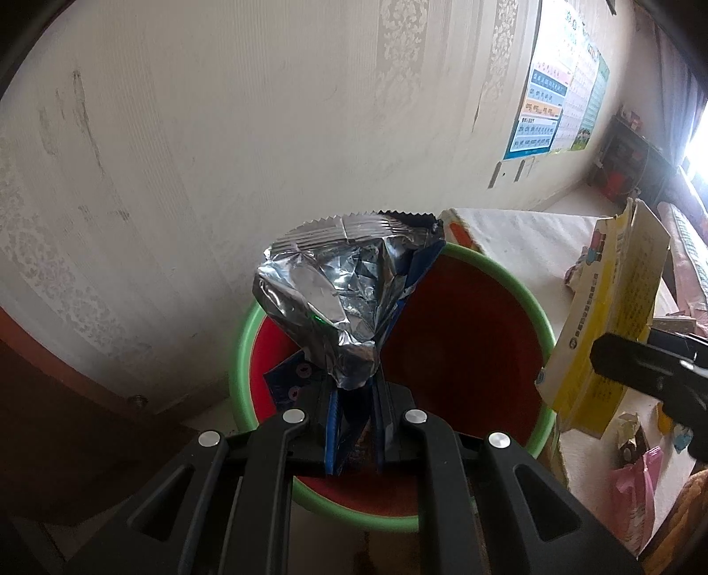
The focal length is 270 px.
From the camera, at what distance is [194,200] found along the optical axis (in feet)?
0.848

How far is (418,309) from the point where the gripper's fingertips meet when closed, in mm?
167

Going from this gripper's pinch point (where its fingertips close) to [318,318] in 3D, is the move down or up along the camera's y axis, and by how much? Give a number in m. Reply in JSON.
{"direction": "up", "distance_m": 0.028}

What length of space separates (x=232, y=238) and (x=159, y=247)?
100mm

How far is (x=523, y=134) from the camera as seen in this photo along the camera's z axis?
0.538 m

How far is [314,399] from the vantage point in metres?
0.087

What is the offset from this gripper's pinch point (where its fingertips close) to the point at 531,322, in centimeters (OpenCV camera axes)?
(14.4, -1.5, 5.7)

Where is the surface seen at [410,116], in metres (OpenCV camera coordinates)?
(0.085, -0.275, 0.341)

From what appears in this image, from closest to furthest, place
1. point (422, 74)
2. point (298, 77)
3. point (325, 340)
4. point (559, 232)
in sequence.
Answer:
point (325, 340) < point (298, 77) < point (422, 74) < point (559, 232)

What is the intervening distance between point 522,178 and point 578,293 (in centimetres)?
85.4

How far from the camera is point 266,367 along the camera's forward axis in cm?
20.4

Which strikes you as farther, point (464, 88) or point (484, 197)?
point (484, 197)

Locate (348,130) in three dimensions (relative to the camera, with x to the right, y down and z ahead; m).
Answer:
(-0.008, -0.221, 0.310)

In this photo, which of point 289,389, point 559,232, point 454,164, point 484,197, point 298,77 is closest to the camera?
point 289,389

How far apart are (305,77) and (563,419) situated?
1.218 feet

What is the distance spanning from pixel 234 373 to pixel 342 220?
4.82 inches

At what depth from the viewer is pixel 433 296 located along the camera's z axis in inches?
10.43

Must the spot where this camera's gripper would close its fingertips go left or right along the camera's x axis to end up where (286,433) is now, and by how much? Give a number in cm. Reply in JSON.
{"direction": "left", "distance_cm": 1.9}

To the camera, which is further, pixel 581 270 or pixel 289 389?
pixel 581 270

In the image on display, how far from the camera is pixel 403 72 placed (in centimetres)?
27.2

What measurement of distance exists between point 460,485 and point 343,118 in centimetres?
36.6

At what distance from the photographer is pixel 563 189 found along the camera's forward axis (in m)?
1.149

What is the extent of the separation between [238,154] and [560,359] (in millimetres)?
343

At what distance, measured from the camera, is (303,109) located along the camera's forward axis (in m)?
0.255

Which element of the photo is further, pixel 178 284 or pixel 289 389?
pixel 178 284

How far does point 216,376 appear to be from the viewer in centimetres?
52.2

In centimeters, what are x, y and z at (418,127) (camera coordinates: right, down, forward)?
(10.3, -27.4, 36.5)
